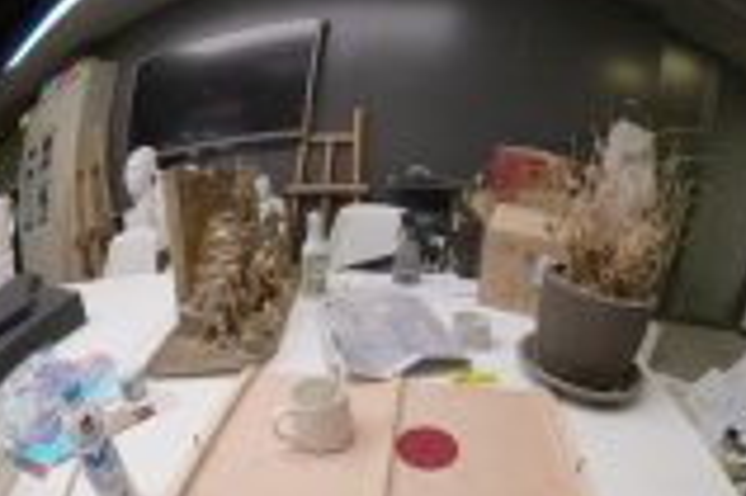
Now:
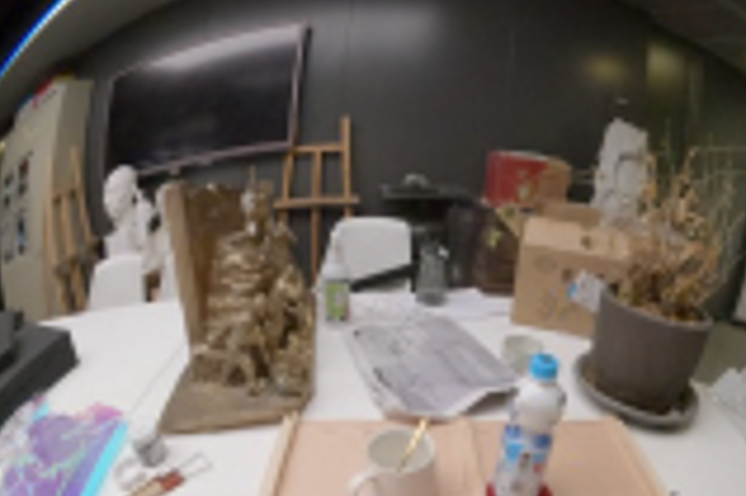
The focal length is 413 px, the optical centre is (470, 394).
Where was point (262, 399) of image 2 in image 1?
[229, 352]
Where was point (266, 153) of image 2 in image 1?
[281, 140]
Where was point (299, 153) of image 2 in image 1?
[313, 141]
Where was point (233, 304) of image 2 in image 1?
[216, 272]
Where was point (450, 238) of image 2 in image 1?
[452, 229]
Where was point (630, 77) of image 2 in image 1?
[644, 81]
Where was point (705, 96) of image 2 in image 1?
[720, 102]
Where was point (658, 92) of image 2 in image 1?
[673, 97]
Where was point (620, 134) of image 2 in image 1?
[625, 134]
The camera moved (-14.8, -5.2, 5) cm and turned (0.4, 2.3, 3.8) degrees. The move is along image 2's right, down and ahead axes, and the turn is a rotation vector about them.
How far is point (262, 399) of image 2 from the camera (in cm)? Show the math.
Match in image 1: (229, 352)
Lens distortion: too large to triangulate
Estimated depth ≈ 61.2 cm
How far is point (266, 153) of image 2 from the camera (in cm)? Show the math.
Match in image 1: (281, 140)
Lens distortion: too large to triangulate
Estimated depth ≈ 196.1 cm
